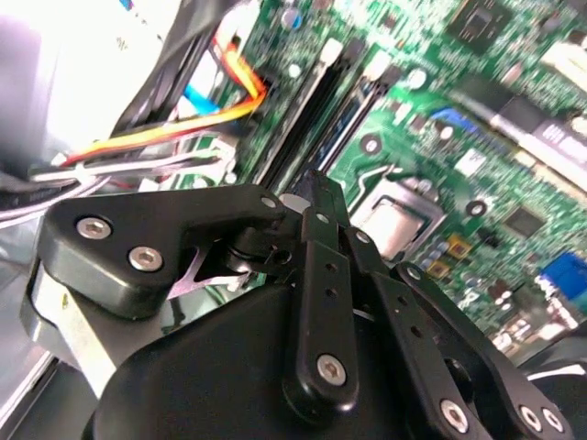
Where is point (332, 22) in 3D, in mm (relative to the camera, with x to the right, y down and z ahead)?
(18, -88, 163)

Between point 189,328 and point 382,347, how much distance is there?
0.04 metres

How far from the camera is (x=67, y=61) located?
19.5 centimetres

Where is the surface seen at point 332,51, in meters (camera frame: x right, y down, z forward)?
(0.017, -0.069, 0.151)

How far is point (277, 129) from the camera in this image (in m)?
0.19

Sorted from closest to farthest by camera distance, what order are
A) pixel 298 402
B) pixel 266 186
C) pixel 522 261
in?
pixel 298 402 → pixel 266 186 → pixel 522 261

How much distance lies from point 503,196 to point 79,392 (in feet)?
0.95

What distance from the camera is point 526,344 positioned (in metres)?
0.25

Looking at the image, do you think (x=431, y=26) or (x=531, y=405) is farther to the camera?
(x=431, y=26)

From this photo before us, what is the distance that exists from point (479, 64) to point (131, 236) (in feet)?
0.56

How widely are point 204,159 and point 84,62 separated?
0.10 metres

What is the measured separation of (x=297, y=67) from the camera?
0.563 ft

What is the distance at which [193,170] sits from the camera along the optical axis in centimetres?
16.6

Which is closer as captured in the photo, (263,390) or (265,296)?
(263,390)

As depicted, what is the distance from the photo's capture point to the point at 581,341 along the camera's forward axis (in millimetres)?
181

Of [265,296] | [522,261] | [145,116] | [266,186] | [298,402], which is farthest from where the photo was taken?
[522,261]

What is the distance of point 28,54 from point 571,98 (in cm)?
28.0

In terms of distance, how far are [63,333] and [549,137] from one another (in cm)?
14.6

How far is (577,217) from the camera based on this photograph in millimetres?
209

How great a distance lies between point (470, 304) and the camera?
0.25m

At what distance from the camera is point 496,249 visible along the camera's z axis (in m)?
0.22

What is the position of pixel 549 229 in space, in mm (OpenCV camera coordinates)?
(153, 8, 214)
